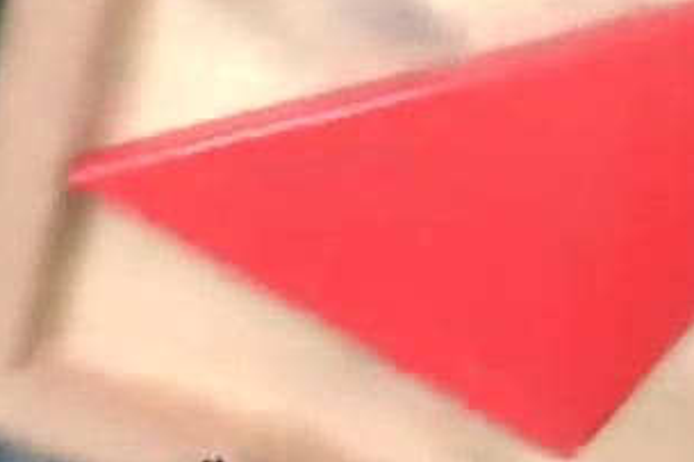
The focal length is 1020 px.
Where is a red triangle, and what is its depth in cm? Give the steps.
Location: (558, 246)
Opposite edges: (537, 41), (626, 396)
Apparent size = √((626 − 537)² + (396 − 41)²) = 366 px
True size ≈ 4.5 cm
Distance from the camera = focal length × true size / apparent size = 1020 × 4.5 / 366 = 12.5 cm
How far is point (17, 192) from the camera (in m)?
0.121
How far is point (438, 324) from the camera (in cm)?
12.5
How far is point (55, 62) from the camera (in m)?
0.114
